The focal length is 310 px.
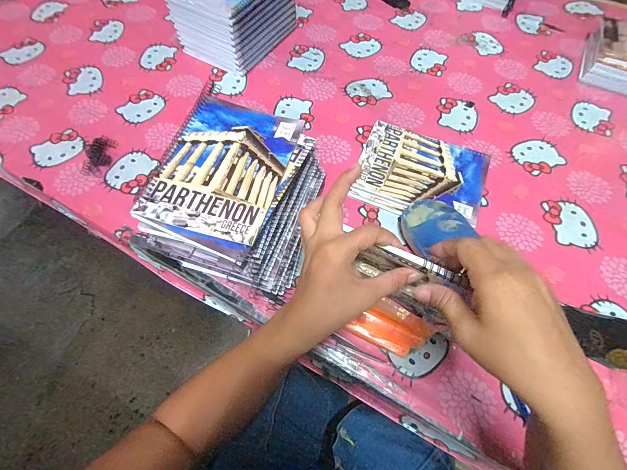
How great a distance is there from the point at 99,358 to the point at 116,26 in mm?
1135

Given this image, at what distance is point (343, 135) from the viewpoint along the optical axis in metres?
0.555

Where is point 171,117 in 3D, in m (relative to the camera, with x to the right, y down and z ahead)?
(-0.259, -0.214, 0.573)

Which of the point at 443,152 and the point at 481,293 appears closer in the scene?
the point at 481,293

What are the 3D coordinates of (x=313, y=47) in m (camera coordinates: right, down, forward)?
(0.001, -0.399, 0.669)

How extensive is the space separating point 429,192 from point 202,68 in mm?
512

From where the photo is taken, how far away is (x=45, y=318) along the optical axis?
1281mm

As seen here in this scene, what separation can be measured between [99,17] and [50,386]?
47.76 inches

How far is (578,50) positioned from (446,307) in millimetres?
769

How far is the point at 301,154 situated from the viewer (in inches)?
16.23

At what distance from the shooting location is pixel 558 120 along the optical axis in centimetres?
57.9

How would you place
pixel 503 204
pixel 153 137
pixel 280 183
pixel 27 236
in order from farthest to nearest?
1. pixel 27 236
2. pixel 153 137
3. pixel 503 204
4. pixel 280 183

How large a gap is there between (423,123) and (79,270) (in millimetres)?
1501

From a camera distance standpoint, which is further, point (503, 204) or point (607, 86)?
point (607, 86)

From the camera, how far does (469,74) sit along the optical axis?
630mm

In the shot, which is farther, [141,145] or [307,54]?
[307,54]

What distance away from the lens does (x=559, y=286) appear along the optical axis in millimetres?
433

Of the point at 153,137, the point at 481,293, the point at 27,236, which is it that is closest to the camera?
the point at 481,293

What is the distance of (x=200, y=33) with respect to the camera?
0.583m

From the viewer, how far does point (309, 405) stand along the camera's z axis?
1.620 feet

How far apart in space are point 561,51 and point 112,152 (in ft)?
2.993

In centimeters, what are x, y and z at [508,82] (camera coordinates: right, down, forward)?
(38.8, -30.3, 62.4)

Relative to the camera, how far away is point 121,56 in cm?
64.1
